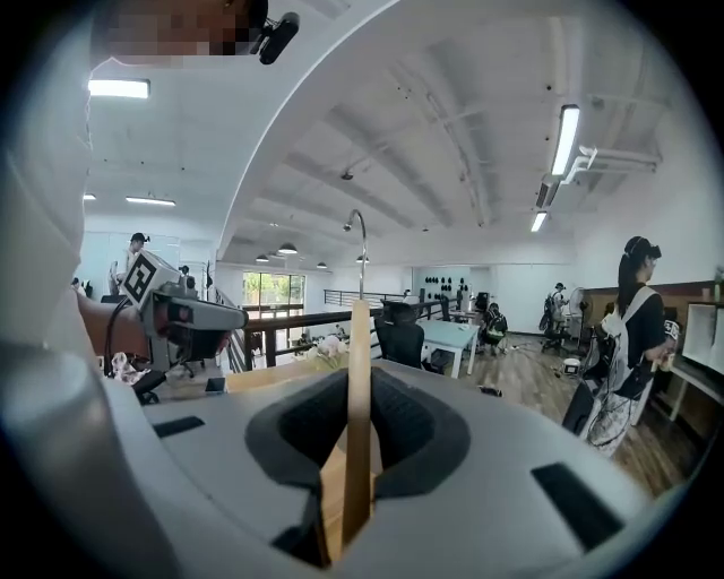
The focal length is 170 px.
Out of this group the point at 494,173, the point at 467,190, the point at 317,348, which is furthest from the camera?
the point at 467,190

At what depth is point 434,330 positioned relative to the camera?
197.7cm

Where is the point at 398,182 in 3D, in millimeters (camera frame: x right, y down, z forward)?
(835, -2332, 3447)

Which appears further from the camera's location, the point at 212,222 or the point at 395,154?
the point at 212,222

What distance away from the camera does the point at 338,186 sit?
3508 millimetres

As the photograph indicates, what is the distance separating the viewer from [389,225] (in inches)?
228.22

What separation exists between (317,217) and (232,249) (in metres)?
3.558

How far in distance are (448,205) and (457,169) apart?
1.581 m

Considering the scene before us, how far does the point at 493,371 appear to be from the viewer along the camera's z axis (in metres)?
2.092

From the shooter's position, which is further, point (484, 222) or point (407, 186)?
point (484, 222)

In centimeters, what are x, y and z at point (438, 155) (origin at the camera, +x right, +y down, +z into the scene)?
(132.7, -226.4, 237.6)

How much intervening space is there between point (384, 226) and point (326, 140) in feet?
12.921

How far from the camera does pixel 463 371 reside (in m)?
2.254

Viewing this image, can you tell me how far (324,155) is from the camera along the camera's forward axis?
2604 mm

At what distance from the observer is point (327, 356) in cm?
62.2

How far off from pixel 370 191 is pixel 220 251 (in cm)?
448.2

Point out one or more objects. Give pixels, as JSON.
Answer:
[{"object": "hanger", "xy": [358, 385]}]

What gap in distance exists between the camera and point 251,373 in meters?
0.776
